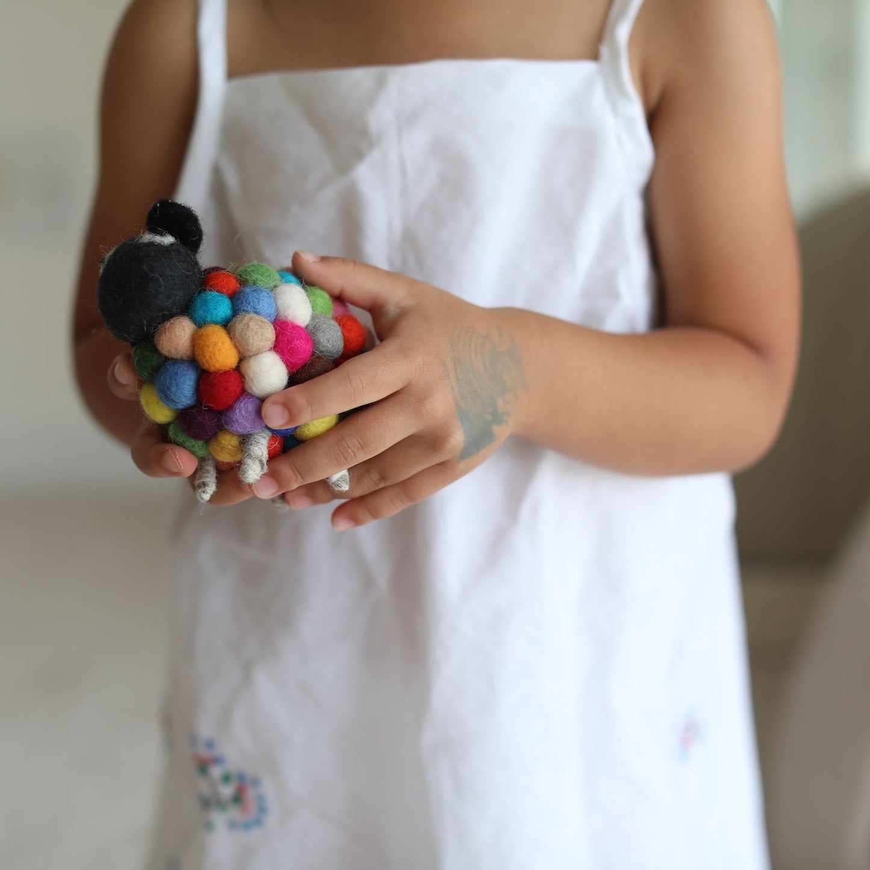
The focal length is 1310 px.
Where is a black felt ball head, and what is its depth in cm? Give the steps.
Location: (150, 274)
Opposite edges: (115, 336), (189, 209)
Size in pixels = √((189 - 115)² + (336 - 209)²) = 147 px
Real size ≈ 4.9 cm
Depth = focal length · real size / size in pixels = 1310 · 4.9 / 147 = 43.7 cm
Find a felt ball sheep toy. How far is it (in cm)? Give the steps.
Location: (219, 343)
Opposite edges: (130, 238), (342, 489)
Size in pixels = √((342 - 130)² + (489 - 238)²) = 329 px
Real size ≈ 11.2 cm
Depth = focal length · real size / size in pixels = 1310 · 11.2 / 329 = 44.6 cm
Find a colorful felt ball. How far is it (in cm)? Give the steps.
Location: (292, 344)
Opposite edges: (283, 320), (301, 366)
Size in pixels = √((301 - 283)² + (366 - 320)²) = 49 px
Real size ≈ 1.7 cm
Depth = focal length · real size / size in pixels = 1310 · 1.7 / 49 = 45.4 cm
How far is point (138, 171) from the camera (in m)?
0.627
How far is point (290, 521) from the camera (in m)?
0.608
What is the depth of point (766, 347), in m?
0.594
